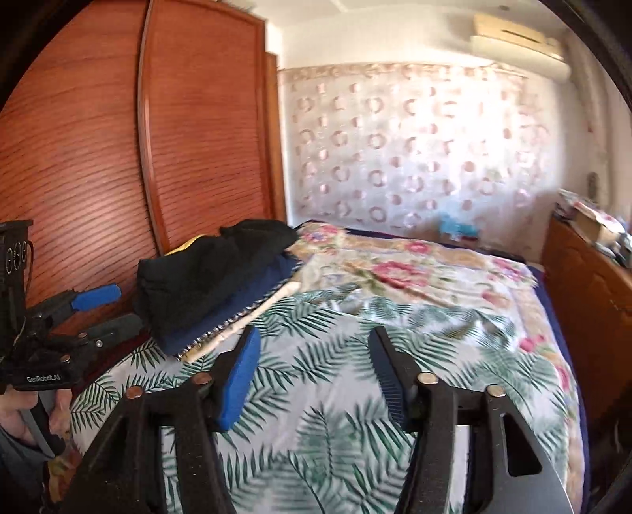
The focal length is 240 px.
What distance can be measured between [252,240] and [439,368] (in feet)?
1.106

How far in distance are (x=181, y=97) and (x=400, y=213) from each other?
5.617ft

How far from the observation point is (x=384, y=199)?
1.882m

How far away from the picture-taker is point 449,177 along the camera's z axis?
1.568m

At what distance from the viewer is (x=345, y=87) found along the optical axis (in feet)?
5.170

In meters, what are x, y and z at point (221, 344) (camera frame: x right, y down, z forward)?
(-0.139, 0.109, 0.349)

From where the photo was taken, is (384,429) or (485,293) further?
(485,293)

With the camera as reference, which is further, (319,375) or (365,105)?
(365,105)

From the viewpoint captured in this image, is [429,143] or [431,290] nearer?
[431,290]

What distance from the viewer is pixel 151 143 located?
24.56 inches

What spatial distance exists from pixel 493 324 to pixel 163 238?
3.935 feet

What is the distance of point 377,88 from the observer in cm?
147.5

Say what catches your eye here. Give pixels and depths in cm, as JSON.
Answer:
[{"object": "clothes", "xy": [213, 277], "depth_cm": 34.9}]

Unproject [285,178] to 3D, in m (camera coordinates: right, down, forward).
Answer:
(-0.261, -0.881, 2.219)

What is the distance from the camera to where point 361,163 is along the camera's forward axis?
1.836 m

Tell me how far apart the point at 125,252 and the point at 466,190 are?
2.070 m

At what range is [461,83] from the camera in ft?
3.814

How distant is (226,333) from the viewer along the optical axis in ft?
1.167
